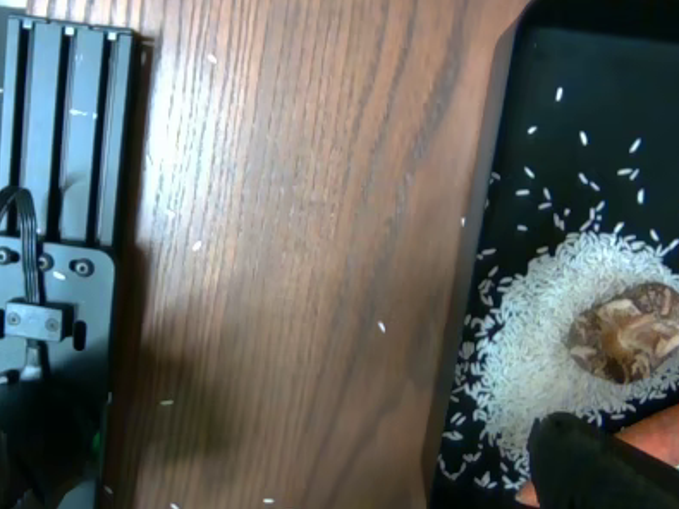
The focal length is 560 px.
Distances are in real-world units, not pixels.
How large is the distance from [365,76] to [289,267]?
10.3cm

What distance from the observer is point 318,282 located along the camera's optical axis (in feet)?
0.970

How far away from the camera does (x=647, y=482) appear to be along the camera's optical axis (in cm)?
7.7

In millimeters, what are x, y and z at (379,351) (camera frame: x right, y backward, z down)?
(20, -307, 52)

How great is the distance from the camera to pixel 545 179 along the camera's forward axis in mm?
295

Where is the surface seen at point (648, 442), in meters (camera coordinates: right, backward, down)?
(0.158, -0.310, 0.097)

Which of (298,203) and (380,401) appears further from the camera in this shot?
(380,401)

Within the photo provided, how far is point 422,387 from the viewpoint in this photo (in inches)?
12.38

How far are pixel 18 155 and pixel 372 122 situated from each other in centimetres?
17.2

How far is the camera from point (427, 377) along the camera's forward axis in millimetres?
314

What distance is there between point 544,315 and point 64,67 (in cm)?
27.0

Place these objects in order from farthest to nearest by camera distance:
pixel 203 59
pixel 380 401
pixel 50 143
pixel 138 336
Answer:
pixel 380 401, pixel 138 336, pixel 203 59, pixel 50 143

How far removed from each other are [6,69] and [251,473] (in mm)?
245

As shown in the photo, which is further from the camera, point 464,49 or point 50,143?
point 464,49

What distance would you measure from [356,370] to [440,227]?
89 millimetres

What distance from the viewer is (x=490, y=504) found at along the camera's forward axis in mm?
324

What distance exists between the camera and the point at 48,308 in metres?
0.246

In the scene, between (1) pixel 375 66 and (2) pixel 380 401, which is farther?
(2) pixel 380 401

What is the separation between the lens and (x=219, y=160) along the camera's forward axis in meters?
0.277

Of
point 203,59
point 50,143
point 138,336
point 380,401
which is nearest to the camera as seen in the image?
point 50,143

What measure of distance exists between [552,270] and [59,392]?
10.14 inches

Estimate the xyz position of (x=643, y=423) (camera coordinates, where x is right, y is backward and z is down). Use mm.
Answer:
(161, -320, 91)

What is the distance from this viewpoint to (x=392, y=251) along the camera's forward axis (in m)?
0.297
